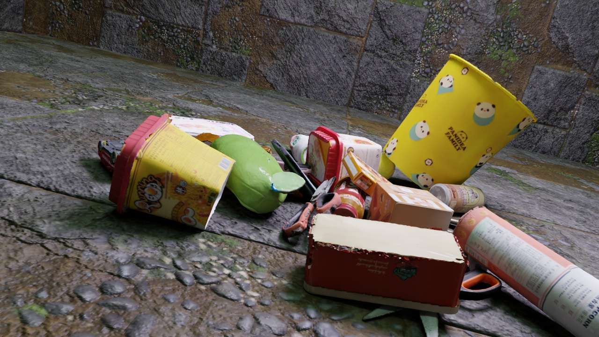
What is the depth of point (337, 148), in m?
0.81
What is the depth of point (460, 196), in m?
0.87
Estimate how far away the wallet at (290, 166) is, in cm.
76.4
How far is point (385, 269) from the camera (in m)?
0.44
